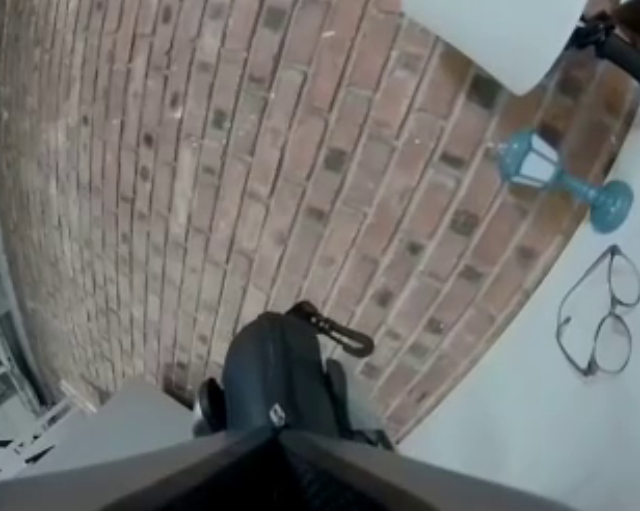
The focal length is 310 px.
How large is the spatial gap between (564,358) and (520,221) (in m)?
0.22

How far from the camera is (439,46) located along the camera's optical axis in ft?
1.36

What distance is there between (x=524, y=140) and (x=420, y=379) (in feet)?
1.60

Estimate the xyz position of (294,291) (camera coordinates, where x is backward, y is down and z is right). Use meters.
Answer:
(-0.645, 0.075, -0.053)

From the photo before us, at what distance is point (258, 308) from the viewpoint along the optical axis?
0.69 m

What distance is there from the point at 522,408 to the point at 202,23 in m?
0.82

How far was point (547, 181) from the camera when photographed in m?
0.36

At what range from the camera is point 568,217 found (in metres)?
0.44

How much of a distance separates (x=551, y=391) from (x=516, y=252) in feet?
0.76

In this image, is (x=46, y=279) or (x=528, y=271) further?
(x=46, y=279)

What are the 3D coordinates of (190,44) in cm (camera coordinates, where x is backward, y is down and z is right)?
(-51.6, -41.3, -24.0)

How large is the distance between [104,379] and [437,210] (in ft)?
4.69

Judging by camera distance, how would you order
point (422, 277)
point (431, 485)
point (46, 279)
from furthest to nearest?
point (46, 279)
point (422, 277)
point (431, 485)

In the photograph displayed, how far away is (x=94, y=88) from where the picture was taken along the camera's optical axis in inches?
24.07

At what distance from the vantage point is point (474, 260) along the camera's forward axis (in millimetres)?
512

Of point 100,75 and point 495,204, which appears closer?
point 495,204

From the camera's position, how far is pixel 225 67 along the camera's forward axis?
516mm

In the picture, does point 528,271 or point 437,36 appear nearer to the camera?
point 437,36

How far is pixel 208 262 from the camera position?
0.69 m

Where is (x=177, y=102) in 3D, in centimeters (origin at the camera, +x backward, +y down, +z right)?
(-56.8, -31.6, -28.2)

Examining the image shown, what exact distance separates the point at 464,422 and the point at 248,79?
28.26 inches

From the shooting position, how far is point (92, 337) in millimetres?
1019

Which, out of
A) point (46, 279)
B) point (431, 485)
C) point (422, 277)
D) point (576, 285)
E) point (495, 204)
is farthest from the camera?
point (46, 279)
